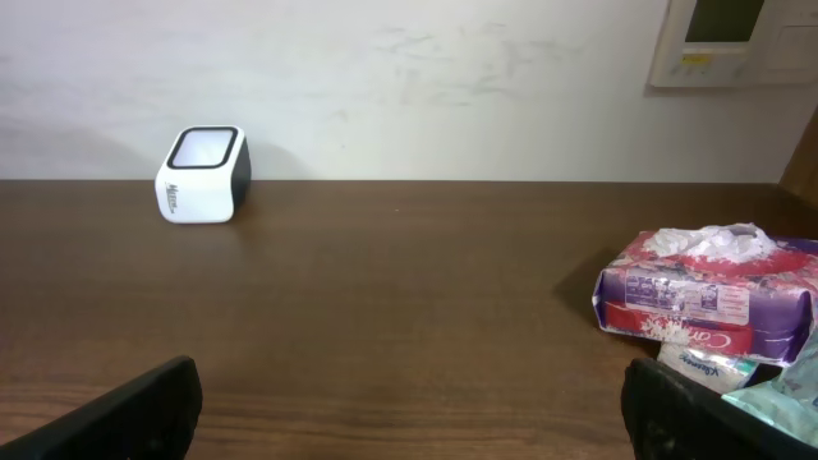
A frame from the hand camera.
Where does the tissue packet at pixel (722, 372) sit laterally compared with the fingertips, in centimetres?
Something like 21.7 centimetres right.
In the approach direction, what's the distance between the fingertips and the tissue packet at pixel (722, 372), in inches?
5.7 inches more.
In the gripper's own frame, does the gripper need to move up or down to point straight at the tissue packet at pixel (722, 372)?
It's down in the gripper's frame.
